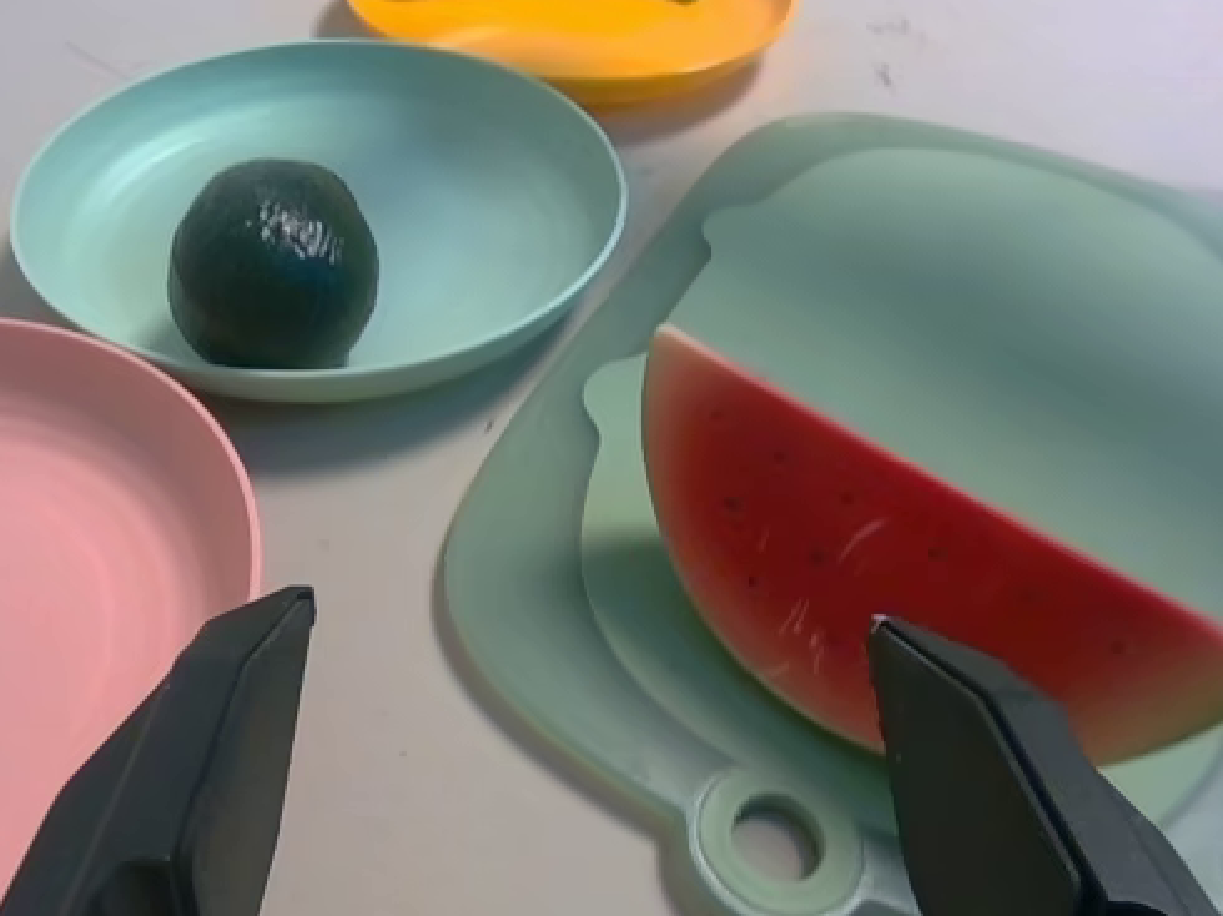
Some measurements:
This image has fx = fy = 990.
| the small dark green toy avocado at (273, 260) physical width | 6 cm |
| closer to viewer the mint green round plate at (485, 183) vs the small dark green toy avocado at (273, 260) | The small dark green toy avocado |
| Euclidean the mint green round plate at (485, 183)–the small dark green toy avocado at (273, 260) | 12 cm |
